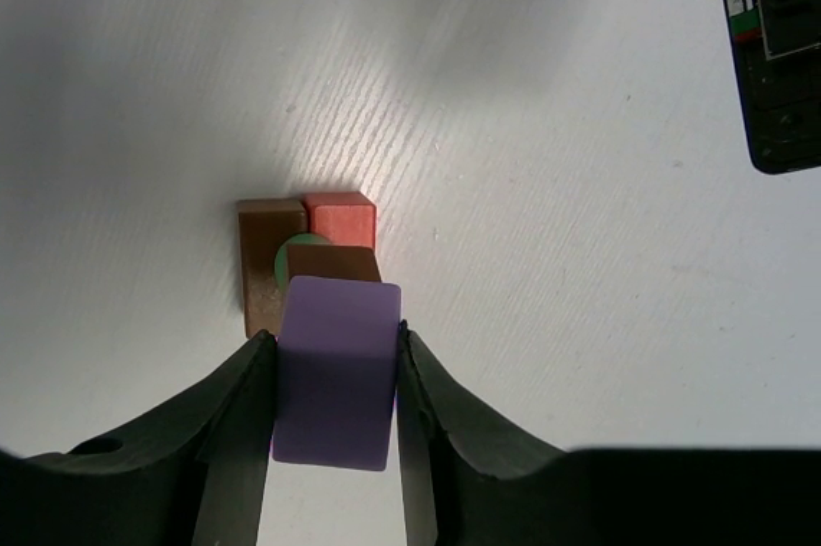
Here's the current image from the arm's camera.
Is the gap between the gripper fingertips and the red-orange block at pixel (341, 220) larger than 0.2 metres, measured in a straight line?
No.

hey, quick one: if someone slid the lilac block at pixel (337, 371) over to the red-orange block at pixel (341, 220), would it be getting closer to the camera or farther from it?
farther

Up or down in the image: which way must the red-orange block at pixel (341, 220) move to reach the lilac block at pixel (337, 371)?
down

